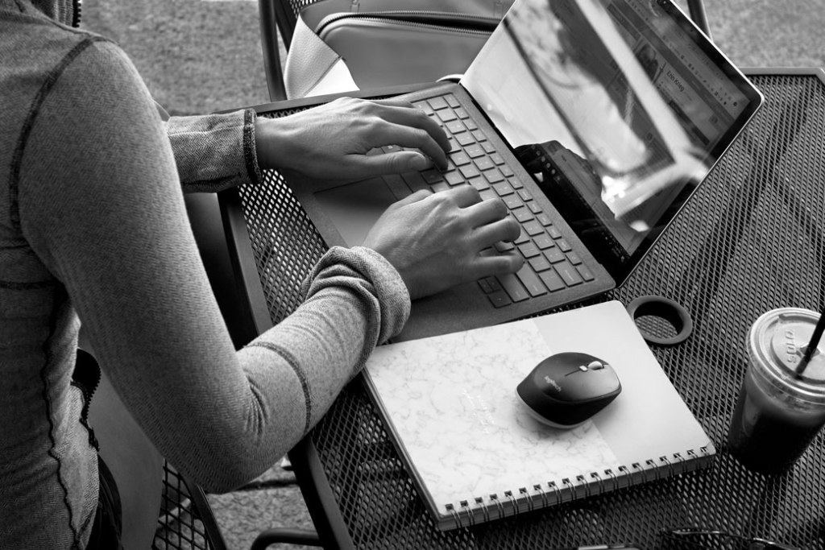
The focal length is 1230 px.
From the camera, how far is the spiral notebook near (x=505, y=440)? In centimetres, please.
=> Roughly 103 cm
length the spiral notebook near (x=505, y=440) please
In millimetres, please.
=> Roughly 268 mm
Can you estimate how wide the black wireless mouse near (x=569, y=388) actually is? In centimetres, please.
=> Roughly 6 cm
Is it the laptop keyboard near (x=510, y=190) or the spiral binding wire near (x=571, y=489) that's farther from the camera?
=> The laptop keyboard
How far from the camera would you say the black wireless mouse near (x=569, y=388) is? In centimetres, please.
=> Roughly 103 cm
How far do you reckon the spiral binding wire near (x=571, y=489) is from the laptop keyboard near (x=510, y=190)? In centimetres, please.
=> Roughly 39 cm
